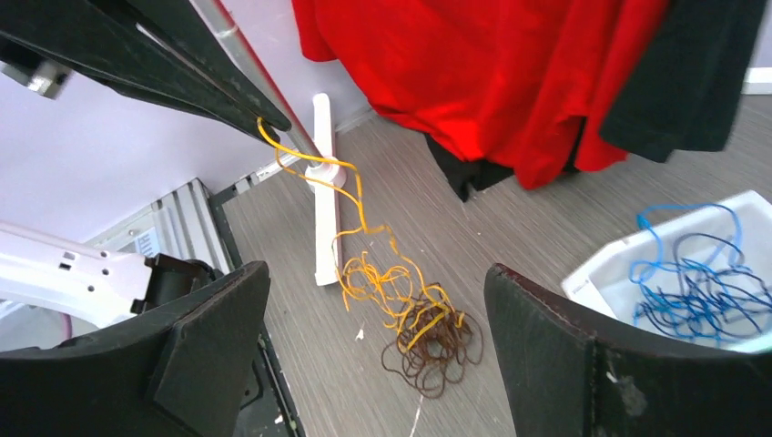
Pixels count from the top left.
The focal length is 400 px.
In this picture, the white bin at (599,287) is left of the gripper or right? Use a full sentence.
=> To center on the white bin at (599,287), the arm must translate right.
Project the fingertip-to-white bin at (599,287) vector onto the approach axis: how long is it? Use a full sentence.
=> Along the tool axis, the white bin at (599,287) sits beyond the tool tip by 12.9 centimeters.
